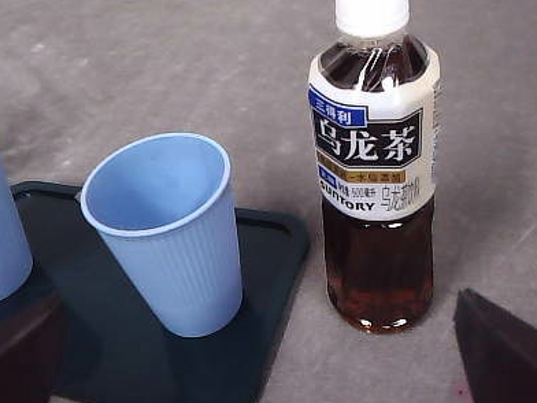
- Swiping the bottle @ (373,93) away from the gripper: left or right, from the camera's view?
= right
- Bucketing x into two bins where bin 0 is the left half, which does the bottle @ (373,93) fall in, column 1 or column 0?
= column 1
